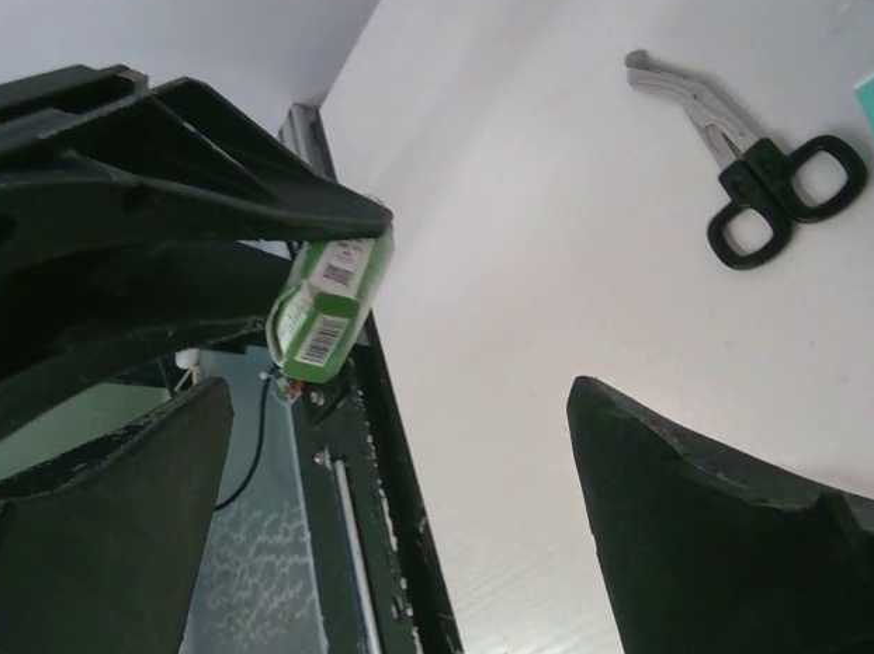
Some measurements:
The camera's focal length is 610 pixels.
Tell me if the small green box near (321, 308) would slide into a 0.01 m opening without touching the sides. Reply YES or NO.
NO
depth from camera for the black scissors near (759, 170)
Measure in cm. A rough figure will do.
Looks like 26 cm.
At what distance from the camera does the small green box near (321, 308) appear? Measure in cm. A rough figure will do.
Depth: 16 cm.
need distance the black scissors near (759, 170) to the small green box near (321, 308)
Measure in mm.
The distance is about 206 mm.
